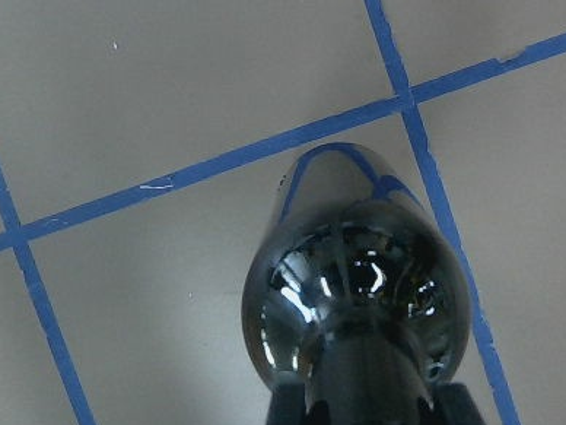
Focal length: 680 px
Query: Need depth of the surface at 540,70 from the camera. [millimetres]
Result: 367 mm
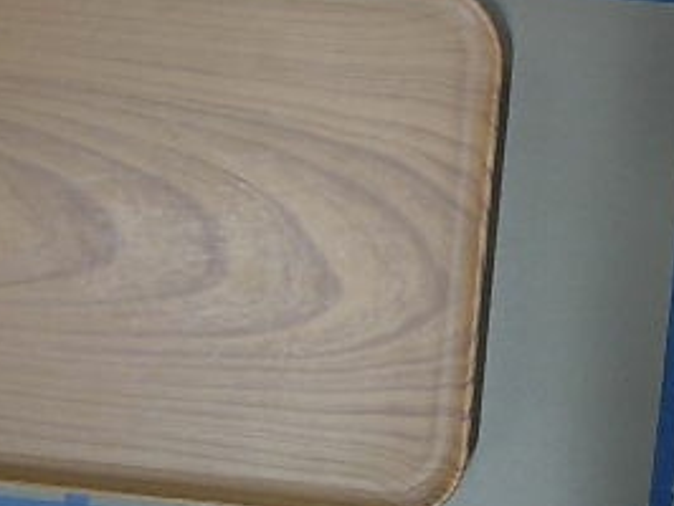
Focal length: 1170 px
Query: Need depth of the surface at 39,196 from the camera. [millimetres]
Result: 500 mm
